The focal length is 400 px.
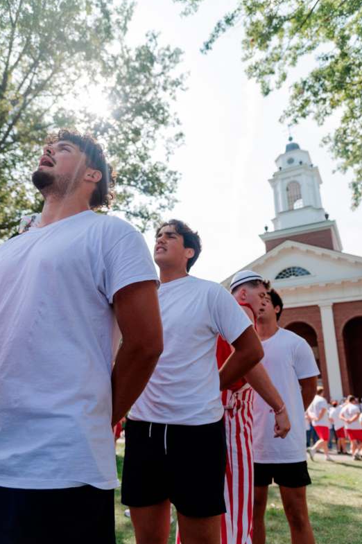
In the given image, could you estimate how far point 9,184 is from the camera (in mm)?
14008

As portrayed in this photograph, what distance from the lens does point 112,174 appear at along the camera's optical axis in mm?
2223

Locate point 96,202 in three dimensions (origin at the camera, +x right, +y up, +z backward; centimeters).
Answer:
(-41, 33, -193)

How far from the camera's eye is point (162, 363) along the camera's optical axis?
2.44 meters

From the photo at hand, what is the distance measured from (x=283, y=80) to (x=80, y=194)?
1023 centimetres

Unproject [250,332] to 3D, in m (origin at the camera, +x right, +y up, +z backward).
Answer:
(0.43, -0.37, -2.45)

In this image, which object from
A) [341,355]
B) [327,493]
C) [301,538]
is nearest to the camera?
[301,538]

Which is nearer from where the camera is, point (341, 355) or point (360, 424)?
point (360, 424)

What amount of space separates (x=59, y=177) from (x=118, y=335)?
0.76 metres

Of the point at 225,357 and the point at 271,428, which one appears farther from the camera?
the point at 271,428

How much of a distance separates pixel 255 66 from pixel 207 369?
984 centimetres

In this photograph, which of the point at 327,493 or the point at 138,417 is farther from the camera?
the point at 327,493

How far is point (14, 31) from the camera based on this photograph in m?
12.4

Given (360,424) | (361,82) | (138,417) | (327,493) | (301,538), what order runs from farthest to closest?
(360,424) > (361,82) > (327,493) > (301,538) > (138,417)

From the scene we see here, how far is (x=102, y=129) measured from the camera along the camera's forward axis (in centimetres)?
1473

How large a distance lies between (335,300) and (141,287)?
27429 mm

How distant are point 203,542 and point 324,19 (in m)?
10.6

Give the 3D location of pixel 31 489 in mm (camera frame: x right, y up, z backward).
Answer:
(-433, -632, -1162)

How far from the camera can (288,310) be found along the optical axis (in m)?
27.9

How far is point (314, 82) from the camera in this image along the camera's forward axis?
10249 mm

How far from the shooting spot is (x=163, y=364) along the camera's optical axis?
2.43m

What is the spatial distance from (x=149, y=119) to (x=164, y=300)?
565 inches

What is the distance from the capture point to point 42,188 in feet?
5.80
